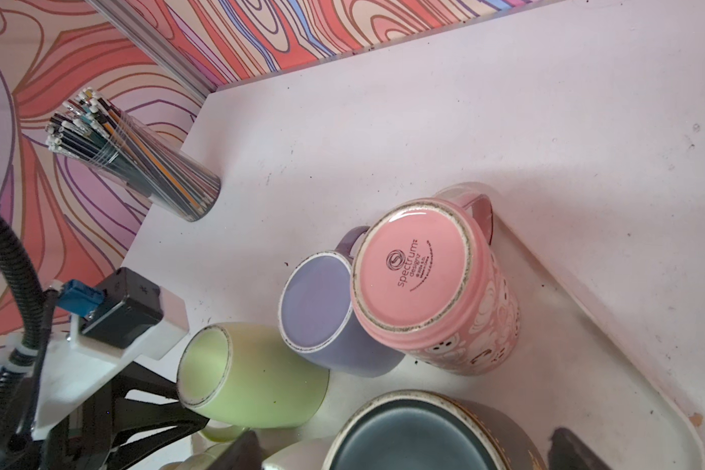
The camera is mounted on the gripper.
Input: To bring the pink mug at (434, 302) into the middle of the view after focusing on the green mug at (245, 380), should I tell the operator to pan right or left?
Output: right
Input: With y measured downward from the top of the image, whose center has the lower y number, the pink mug at (434, 302) or the green mug at (245, 380)?
Output: the pink mug
Input: A scan reads the image's pixels row by row starting from the bottom. Which does it reach first, the green mug at (245, 380) or the pink mug at (434, 302)?
Output: the green mug
Input: Which way, right or left in the image, would the green mug at (245, 380) be shoved if the pink mug at (434, 302) were pushed straight into it?
Output: left
